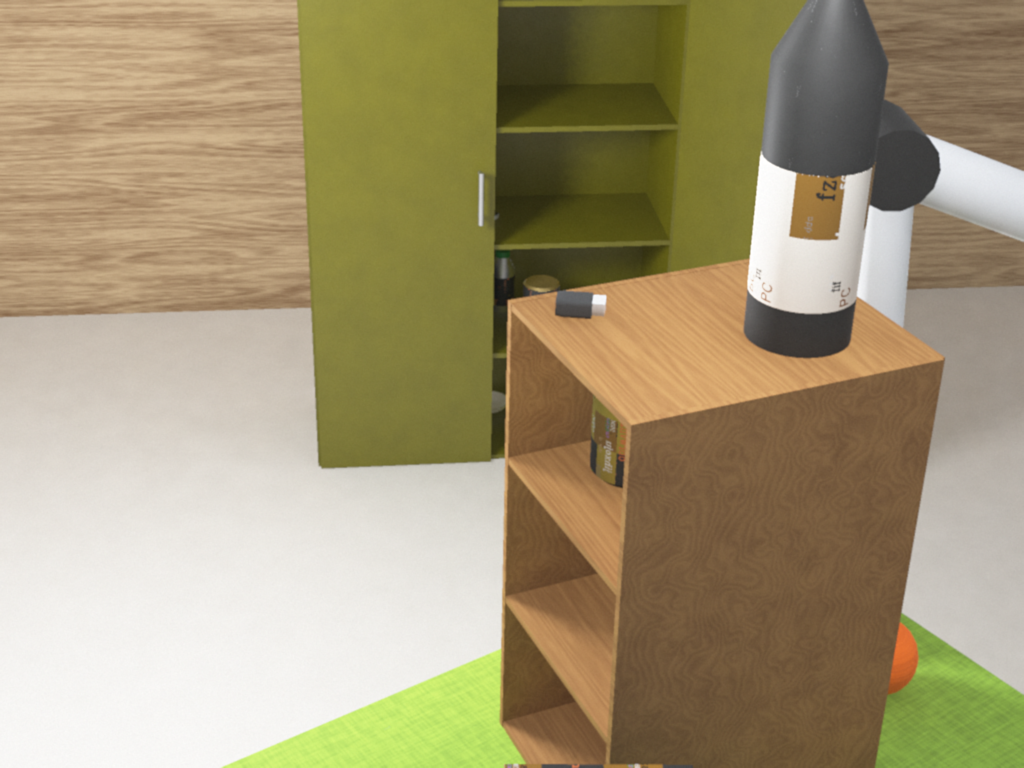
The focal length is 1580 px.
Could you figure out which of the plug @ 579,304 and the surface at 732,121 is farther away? My answer is the surface at 732,121.
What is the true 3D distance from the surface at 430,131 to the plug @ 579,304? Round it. About 1.7 metres.
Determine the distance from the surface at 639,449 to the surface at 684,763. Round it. Around 0.3 metres, point to point.
